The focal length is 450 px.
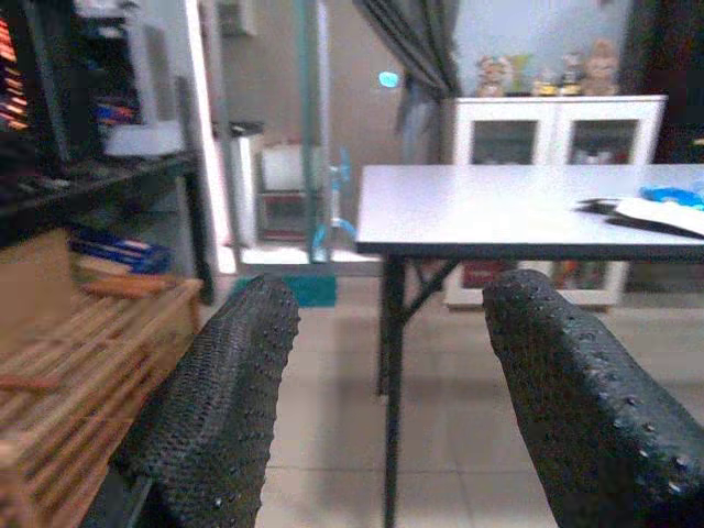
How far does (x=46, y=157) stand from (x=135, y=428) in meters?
1.217

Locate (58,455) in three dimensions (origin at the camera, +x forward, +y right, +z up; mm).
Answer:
(787, -524, -338)

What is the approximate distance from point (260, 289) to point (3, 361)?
948mm

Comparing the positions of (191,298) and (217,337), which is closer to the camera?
(217,337)

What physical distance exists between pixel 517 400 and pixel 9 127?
1.283 metres

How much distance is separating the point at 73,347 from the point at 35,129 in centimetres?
53.3

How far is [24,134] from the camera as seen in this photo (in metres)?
1.015

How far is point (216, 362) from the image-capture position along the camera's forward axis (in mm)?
69

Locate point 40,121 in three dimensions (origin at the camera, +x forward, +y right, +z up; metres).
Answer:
(1.005, -0.712, 0.322)

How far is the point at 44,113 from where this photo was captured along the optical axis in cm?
100.4

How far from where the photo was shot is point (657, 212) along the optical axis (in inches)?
24.45

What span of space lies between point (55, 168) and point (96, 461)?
26.32 inches

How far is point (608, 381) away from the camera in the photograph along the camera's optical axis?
0.064 meters

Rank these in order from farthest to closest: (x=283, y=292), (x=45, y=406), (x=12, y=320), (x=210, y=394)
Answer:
(x=12, y=320)
(x=45, y=406)
(x=283, y=292)
(x=210, y=394)

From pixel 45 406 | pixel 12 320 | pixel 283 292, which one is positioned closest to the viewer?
pixel 283 292

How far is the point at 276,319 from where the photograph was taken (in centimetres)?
8.9

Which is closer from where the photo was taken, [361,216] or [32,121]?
[361,216]

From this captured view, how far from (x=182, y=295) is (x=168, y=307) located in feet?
0.216

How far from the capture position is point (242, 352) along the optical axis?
0.073 metres

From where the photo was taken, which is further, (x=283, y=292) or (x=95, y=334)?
(x=95, y=334)

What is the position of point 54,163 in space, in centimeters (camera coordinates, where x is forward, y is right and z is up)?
(104.9, -71.0, 23.8)

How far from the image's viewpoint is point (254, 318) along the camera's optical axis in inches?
3.21

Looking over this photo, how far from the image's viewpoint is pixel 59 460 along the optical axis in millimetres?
788
